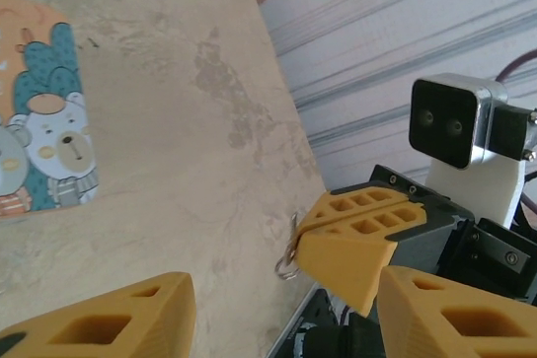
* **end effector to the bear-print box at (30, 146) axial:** 12.0 centimetres.
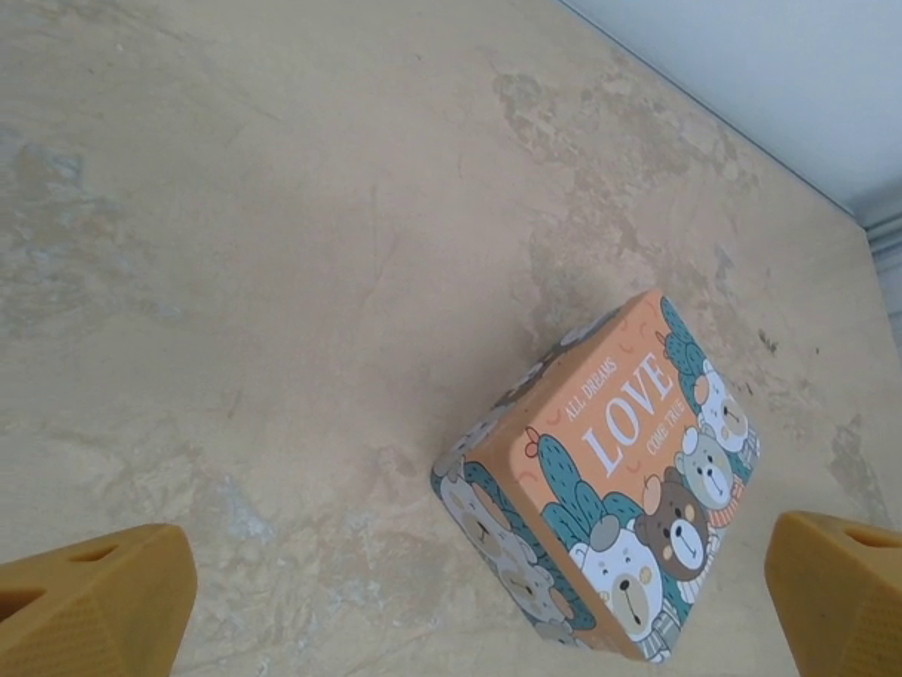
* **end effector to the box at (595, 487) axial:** 15.2 centimetres.
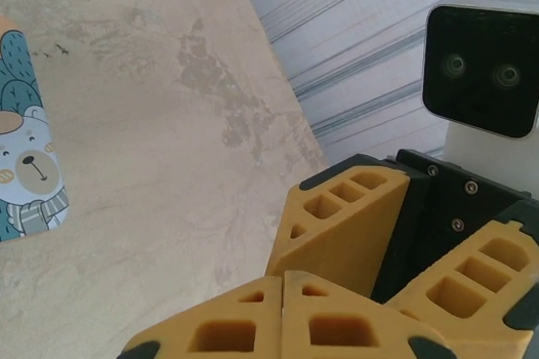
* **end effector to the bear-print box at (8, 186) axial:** 10.5 centimetres.
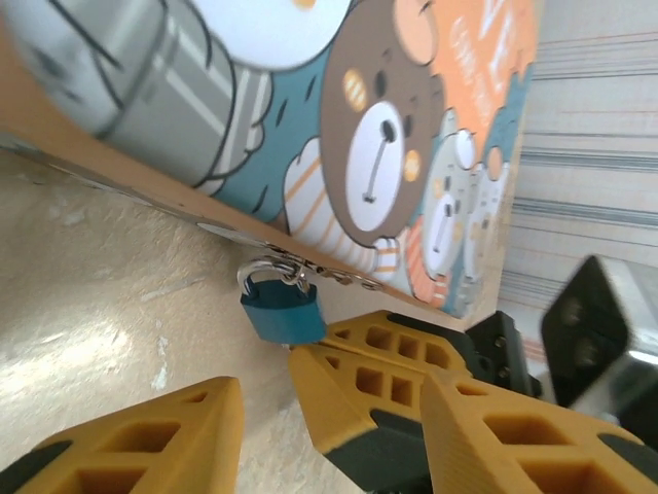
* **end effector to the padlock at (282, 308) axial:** 4.1 centimetres.
